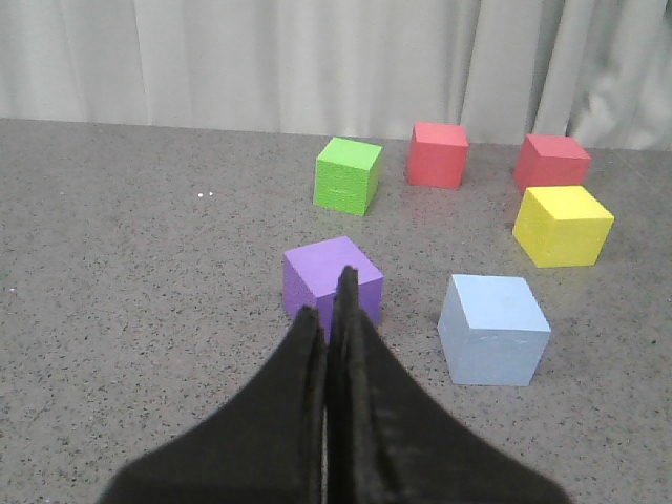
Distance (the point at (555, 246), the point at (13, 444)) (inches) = 18.6
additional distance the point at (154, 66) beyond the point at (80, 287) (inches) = 9.3
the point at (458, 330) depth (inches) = 15.2
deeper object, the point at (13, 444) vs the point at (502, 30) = point at (502, 30)
